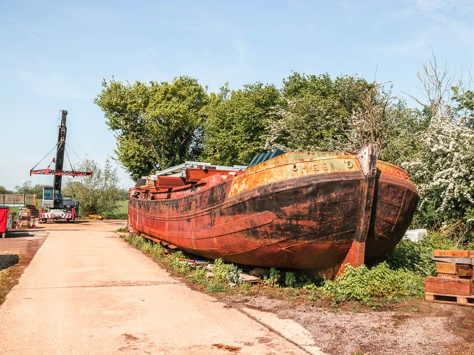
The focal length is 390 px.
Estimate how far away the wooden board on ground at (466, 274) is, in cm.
564.8
